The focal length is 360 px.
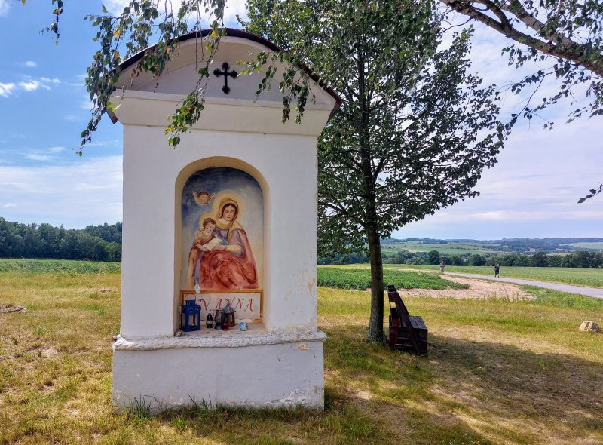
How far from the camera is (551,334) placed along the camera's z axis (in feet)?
33.1

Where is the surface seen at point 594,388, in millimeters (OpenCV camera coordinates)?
(5189, 2932, 6309)

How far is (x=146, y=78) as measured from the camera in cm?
446

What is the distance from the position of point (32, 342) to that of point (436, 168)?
9.13m

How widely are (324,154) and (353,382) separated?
4.48 metres

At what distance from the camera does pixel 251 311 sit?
17.0 feet

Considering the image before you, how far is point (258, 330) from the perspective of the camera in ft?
15.8

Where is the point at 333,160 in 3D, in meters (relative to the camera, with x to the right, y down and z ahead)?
(0.70, -1.36, 7.79)

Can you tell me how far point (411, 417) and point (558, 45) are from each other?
15.6 ft

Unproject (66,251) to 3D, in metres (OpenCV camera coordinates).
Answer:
(-30.58, 3.78, 46.38)

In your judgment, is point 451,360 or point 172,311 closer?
point 172,311

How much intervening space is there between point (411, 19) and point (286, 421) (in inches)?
192

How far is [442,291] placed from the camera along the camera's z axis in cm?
2414

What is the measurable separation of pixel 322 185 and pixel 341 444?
5017mm

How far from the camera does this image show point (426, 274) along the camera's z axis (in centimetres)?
3872

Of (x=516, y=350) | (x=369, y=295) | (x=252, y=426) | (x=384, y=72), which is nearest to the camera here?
(x=252, y=426)

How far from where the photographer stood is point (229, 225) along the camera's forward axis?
16.8 ft

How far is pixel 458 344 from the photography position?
28.9 feet

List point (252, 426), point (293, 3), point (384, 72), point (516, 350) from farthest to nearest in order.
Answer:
1. point (516, 350)
2. point (293, 3)
3. point (384, 72)
4. point (252, 426)

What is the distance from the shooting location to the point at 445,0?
4.08 m

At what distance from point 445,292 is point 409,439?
21.6 meters

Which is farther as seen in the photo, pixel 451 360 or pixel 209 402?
pixel 451 360

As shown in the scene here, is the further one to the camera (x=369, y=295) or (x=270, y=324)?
(x=369, y=295)
